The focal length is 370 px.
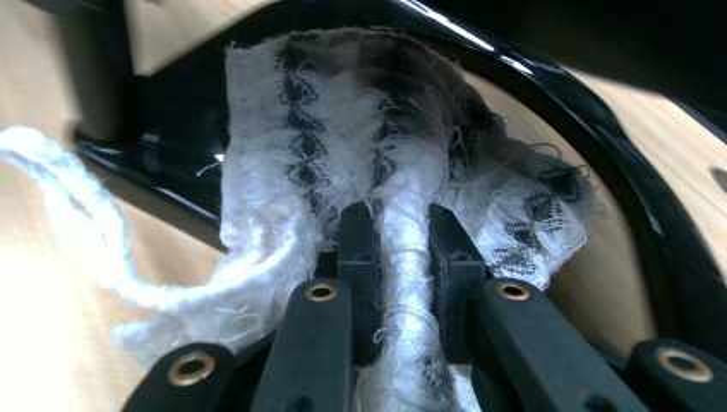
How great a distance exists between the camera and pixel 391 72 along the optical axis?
122 millimetres

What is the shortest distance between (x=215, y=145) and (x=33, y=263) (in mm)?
55

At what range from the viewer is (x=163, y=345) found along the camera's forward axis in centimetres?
7.7

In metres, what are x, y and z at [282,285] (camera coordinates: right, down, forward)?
(-0.019, 0.018, 0.087)

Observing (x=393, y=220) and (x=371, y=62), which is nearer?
(x=393, y=220)

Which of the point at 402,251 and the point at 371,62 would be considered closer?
the point at 402,251

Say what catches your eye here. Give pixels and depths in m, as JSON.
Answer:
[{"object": "cloth", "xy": [283, 172], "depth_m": 0.101}]

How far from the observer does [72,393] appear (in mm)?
84

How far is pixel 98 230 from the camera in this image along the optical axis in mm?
84

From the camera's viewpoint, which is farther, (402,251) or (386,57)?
(386,57)

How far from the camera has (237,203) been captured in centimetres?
9.6

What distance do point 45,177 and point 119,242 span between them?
2.4 centimetres

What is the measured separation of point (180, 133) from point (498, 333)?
97 mm

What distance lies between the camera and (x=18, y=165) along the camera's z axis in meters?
0.087

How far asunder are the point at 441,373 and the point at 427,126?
7.0 centimetres

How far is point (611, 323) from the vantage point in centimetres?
15.8

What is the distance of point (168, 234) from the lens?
0.100 metres

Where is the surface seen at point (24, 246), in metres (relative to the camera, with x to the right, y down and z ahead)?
(-0.089, 0.010, 0.098)
